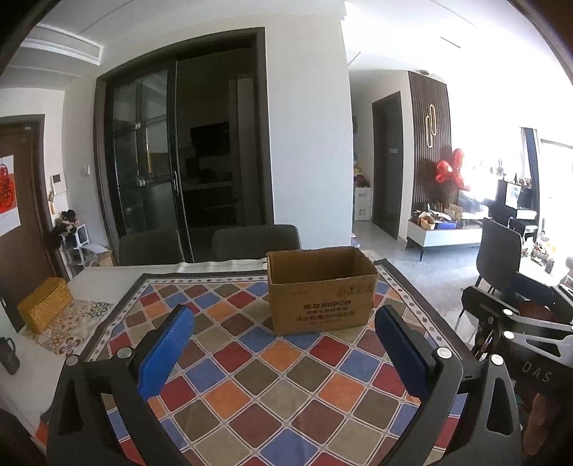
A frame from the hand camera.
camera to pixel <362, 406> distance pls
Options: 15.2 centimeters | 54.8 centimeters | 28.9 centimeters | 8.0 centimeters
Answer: 28.9 centimeters
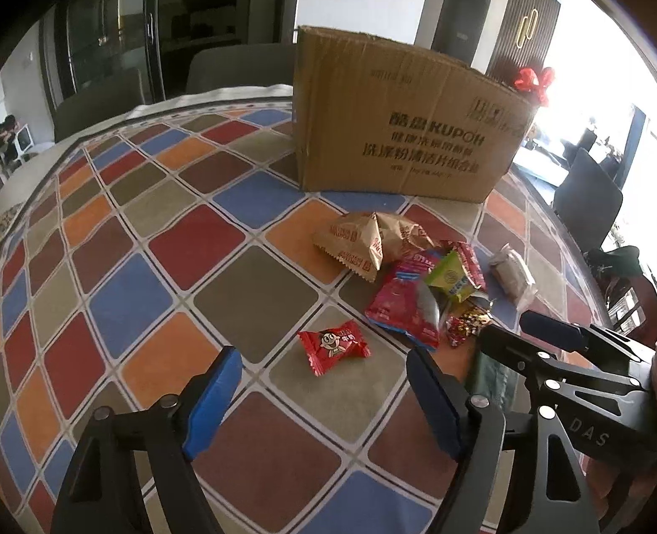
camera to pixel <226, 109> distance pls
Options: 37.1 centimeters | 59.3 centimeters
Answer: 37.1 centimeters
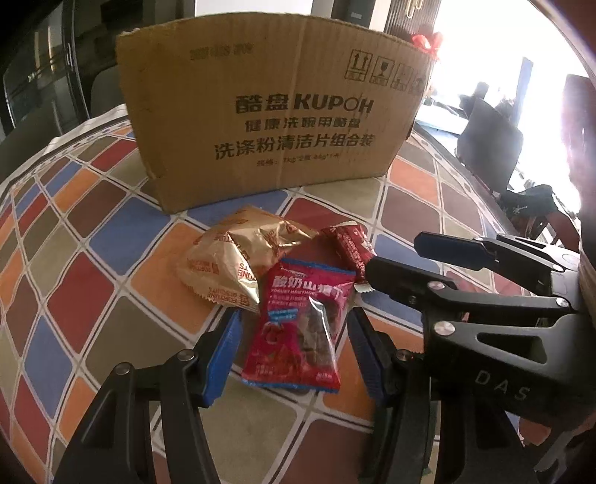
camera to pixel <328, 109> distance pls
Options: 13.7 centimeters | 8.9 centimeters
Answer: 13.7 centimeters
